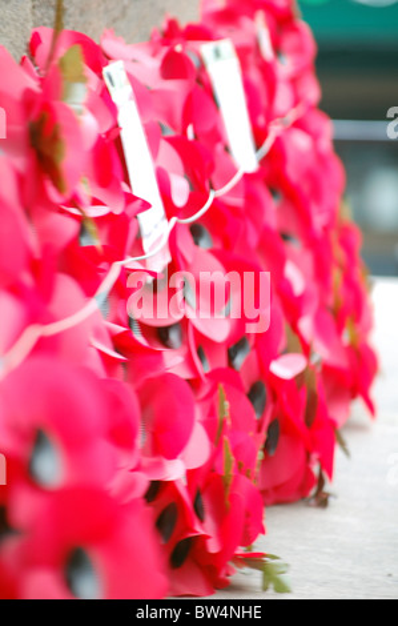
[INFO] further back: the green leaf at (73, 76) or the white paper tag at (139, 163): The white paper tag
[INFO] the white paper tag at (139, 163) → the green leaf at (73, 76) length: 141 mm
